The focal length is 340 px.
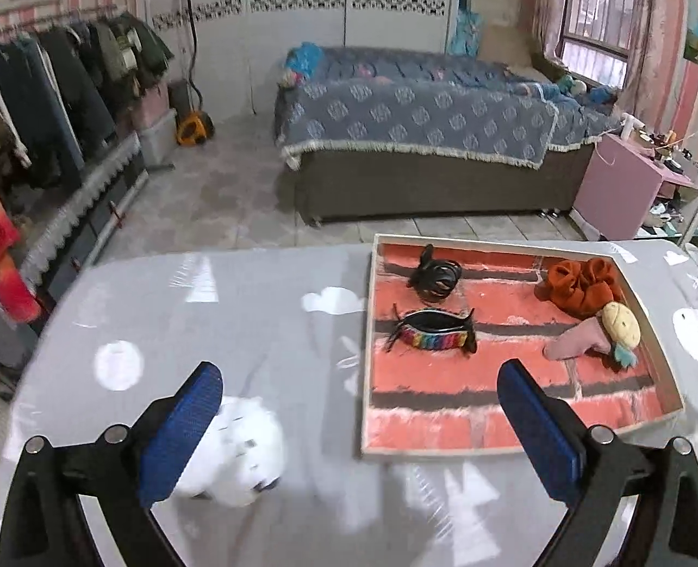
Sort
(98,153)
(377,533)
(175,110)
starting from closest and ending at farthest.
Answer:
(377,533)
(98,153)
(175,110)

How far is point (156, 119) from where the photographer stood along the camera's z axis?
6.978 feet

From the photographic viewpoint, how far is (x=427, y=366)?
0.291 m

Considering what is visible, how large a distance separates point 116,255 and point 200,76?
2130mm

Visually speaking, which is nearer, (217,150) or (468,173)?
(468,173)

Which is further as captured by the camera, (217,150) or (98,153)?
(217,150)

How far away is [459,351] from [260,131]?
2942 millimetres

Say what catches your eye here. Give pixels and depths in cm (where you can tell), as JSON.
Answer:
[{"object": "clothes rack", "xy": [5, 142]}, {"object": "pineapple plush clip", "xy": [622, 324], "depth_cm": 26.4}, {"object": "white-rimmed tray", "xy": [370, 338], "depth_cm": 27.8}, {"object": "orange scrunchie", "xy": [581, 286], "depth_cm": 32.6}]

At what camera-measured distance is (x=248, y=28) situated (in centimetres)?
235.0

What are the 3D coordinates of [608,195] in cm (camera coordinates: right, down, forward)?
(145.9, -48.2, 142.8)

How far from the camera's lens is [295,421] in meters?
0.253

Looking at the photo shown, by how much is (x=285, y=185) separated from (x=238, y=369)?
1.862m

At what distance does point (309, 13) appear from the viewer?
2.336 metres

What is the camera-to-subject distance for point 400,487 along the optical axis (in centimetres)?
21.5

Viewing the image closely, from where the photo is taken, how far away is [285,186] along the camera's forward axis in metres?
1.992

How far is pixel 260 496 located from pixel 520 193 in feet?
6.208

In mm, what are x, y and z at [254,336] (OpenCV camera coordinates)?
(-90, 51, 309)

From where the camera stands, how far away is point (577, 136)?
4.565 feet
